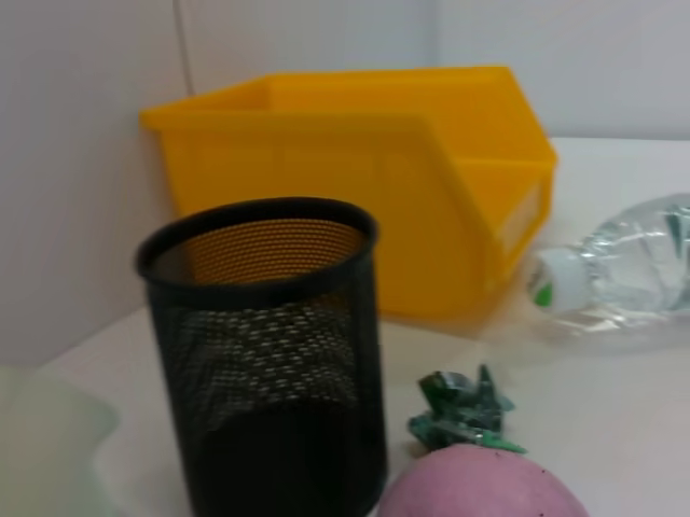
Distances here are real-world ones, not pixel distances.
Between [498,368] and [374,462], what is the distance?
107mm

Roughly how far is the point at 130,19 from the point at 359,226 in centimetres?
23.4

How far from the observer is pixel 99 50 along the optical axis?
372 mm

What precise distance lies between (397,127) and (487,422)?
0.475 ft

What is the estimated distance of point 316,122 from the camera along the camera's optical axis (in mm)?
337

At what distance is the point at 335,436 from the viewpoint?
0.728 feet

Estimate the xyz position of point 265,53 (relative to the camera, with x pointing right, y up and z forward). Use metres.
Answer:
(-0.054, 0.157, 0.497)

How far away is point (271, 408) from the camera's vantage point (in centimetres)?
20.8

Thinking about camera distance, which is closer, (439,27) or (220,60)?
(220,60)

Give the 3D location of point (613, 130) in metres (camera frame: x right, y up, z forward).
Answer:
(0.293, 0.139, 0.703)

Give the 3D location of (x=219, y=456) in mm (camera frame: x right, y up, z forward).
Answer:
(-40, -65, 221)

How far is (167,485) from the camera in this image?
0.884 ft

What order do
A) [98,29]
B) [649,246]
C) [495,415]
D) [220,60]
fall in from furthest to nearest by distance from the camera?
1. [220,60]
2. [98,29]
3. [649,246]
4. [495,415]

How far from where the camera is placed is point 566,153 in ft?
2.171

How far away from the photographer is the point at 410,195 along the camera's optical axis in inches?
12.95

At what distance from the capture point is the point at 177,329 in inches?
8.09

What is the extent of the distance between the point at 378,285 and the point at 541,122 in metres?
0.452

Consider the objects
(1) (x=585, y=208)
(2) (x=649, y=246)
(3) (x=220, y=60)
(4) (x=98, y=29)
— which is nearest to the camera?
(2) (x=649, y=246)

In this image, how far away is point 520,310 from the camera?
0.375 m

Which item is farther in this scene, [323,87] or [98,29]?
[323,87]

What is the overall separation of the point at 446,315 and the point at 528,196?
0.086 meters

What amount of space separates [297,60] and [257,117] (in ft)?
0.641

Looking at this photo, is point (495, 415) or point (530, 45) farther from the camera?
point (530, 45)
